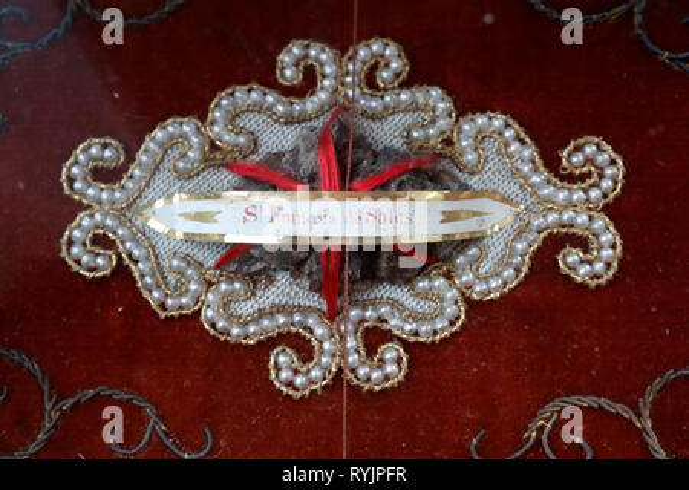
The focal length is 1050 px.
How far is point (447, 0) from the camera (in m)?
0.158
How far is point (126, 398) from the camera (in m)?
0.155
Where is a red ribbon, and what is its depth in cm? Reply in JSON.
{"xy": [325, 186], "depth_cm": 14.7}
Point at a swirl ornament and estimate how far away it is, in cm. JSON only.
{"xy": [369, 305], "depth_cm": 15.5}
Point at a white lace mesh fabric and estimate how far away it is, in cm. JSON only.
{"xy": [285, 143], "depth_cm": 15.8}
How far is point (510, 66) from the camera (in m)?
0.157
